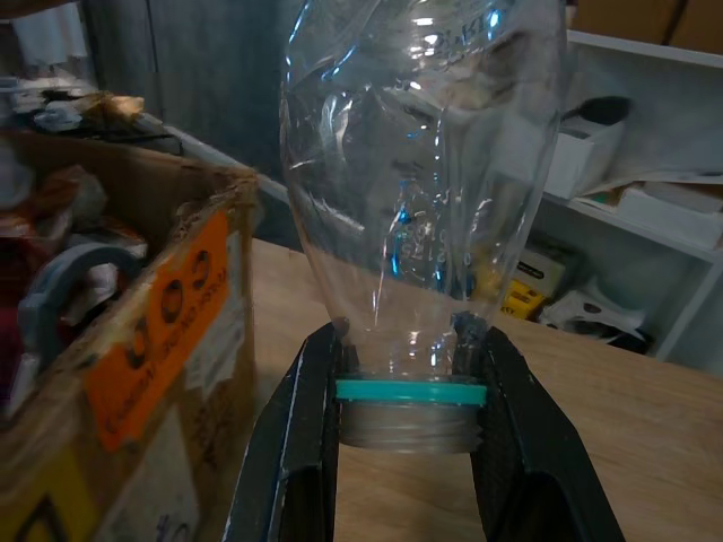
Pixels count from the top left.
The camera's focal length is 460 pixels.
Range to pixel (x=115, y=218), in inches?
about 11.3 in
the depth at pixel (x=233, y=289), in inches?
about 9.8 in
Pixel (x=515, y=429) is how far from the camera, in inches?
about 2.8 in
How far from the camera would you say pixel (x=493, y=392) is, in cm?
about 8.0 cm
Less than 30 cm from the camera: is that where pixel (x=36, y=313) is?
yep
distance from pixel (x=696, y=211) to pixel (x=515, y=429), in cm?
about 116.3 cm
